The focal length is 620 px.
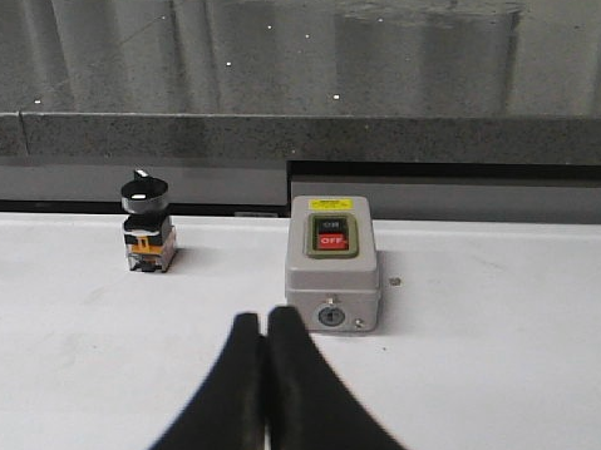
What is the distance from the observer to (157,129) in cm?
49.5

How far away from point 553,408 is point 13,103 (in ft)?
1.538

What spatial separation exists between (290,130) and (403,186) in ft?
0.355

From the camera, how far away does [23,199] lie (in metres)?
0.552

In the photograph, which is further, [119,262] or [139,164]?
[139,164]

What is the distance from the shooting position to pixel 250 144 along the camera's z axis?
0.498 meters

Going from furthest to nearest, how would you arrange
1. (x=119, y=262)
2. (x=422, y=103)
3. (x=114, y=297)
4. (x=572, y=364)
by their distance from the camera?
(x=422, y=103) > (x=119, y=262) > (x=114, y=297) > (x=572, y=364)

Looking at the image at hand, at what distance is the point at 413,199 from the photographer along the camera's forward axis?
1.732 ft

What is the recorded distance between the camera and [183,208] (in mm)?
549

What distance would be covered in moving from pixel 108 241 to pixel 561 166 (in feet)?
1.212

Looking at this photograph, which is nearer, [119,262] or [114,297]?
[114,297]

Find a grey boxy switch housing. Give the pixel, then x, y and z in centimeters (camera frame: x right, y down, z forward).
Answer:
(334, 262), at (2.1, 2.3, 38.4)

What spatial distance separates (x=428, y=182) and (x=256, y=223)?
14.8 centimetres

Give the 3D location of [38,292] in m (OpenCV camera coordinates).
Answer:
(-0.189, 0.049, 0.441)

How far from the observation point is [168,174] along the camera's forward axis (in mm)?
529

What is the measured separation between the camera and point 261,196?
1.769ft

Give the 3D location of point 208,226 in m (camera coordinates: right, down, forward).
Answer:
(-0.078, 0.001, 0.524)

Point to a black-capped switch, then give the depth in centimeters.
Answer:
(148, 221), 44.1 centimeters

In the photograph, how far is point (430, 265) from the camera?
471 mm
